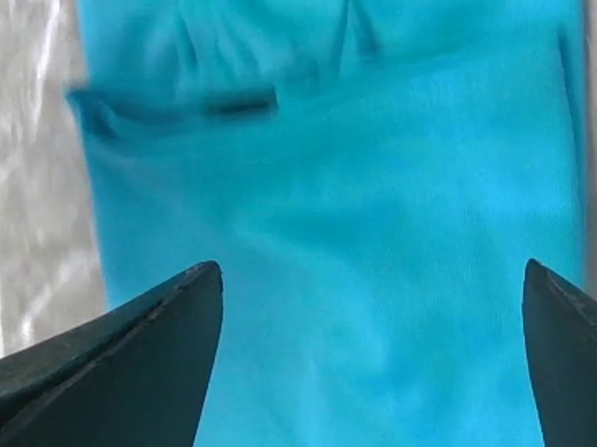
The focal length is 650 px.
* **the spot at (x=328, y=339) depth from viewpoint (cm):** 26
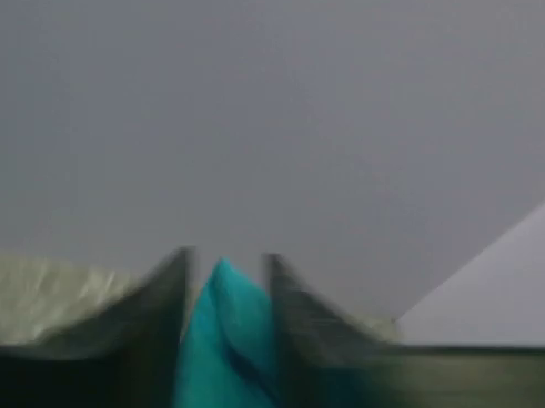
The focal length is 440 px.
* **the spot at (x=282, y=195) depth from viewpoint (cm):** 67
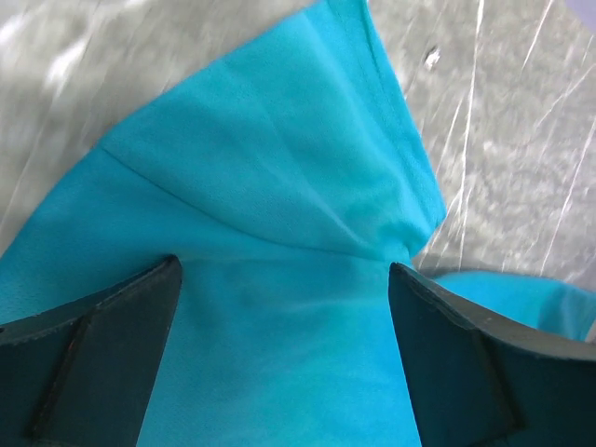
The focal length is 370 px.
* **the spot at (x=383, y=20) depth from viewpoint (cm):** 19
